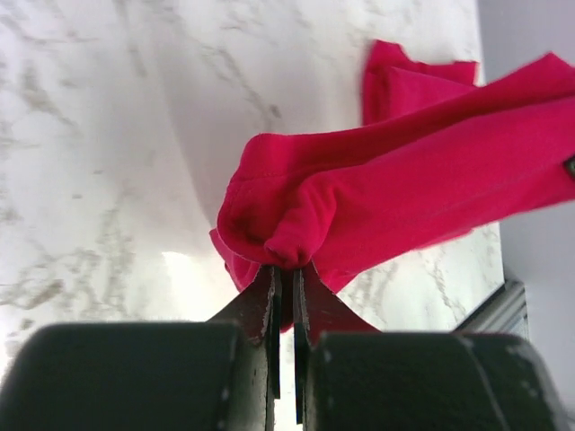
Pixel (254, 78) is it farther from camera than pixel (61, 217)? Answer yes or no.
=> yes
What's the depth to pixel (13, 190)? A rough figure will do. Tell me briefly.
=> Pixel (13, 190) appears at a camera distance of 9in.
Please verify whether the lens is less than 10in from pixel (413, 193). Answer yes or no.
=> yes
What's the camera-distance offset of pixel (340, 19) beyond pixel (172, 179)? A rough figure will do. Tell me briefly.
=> Depth-wise, pixel (340, 19) exceeds pixel (172, 179) by 3in.
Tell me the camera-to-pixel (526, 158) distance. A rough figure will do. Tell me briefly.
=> From the viewpoint of this photo, pixel (526, 158) is 6in away.
